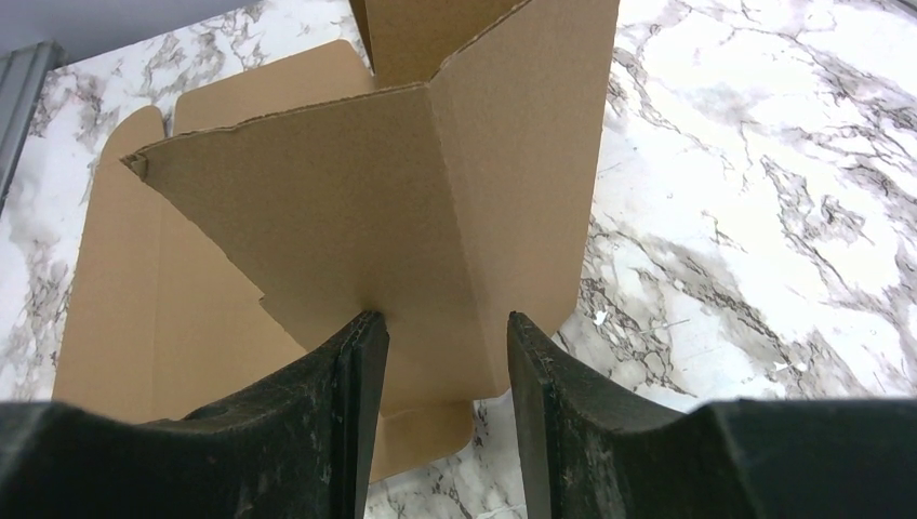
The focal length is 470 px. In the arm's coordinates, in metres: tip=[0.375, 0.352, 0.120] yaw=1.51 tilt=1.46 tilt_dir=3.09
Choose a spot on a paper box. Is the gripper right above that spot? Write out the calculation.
Paper box: pixel (386, 191)
Going straight down, the gripper lands at: (446, 327)
Error right in the image ≈ -0.004 m
Error up in the image ≈ 0.006 m
Image right, in the arm's axes = (cos(yaw), sin(yaw)) = (cos(1.51), sin(1.51)) = (0.061, 0.998)
Image up, in the arm's axes = (-sin(yaw), cos(yaw)) = (-0.998, 0.061)
Move = error right * image right + error up * image up = -0.004 * (0.061, 0.998) + 0.006 * (-0.998, 0.061) = (-0.006, -0.004) m
New position = tip + move = (0.375, 0.352) + (-0.006, -0.004) = (0.369, 0.348) m
Length of the move = sqrt((-0.006)^2 + (-0.004)^2) = 0.007 m
Lined up (within 0.02 m)? 0.007 < 0.02, so yes
